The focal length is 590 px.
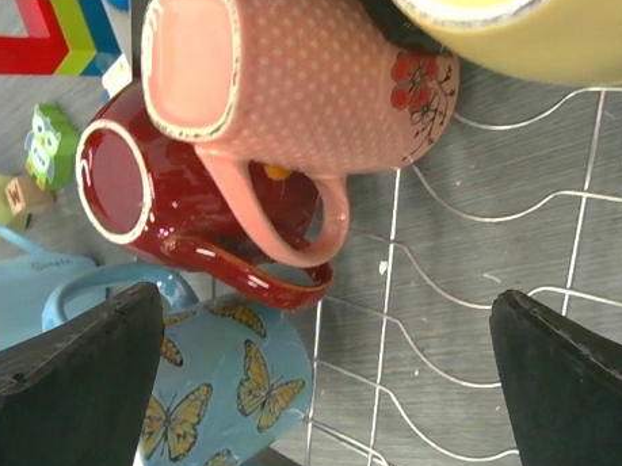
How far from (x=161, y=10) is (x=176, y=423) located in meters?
0.164

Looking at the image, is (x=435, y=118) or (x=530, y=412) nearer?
(x=530, y=412)

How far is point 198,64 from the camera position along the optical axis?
0.599ft

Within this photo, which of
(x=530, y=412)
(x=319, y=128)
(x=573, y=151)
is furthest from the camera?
(x=573, y=151)

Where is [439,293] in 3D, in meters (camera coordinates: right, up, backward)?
(0.070, -0.033, -0.315)

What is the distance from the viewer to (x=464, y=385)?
31.6 centimetres

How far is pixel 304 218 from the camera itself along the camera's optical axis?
261 millimetres

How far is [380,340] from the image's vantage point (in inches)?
13.68

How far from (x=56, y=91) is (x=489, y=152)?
0.414 meters

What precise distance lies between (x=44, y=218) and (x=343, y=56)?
0.491 meters

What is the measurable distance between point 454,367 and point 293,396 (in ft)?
0.291

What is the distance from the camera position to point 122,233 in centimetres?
26.5

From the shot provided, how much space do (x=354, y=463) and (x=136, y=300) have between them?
11.41 inches

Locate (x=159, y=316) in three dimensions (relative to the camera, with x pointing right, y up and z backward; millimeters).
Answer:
(-38, -21, -149)

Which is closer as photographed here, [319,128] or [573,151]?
[319,128]

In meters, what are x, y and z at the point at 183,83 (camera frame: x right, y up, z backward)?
(-0.040, 0.048, -0.188)

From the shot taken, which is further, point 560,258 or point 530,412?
point 560,258

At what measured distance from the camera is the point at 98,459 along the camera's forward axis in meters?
0.112

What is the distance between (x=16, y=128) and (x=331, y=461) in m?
0.452

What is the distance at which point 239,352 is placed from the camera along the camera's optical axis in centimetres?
28.7

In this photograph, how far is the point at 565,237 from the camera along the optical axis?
0.266m

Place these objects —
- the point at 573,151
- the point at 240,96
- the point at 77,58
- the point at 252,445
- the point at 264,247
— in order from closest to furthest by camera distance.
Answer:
the point at 240,96, the point at 264,247, the point at 573,151, the point at 252,445, the point at 77,58

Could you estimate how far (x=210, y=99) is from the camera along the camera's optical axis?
0.181 meters
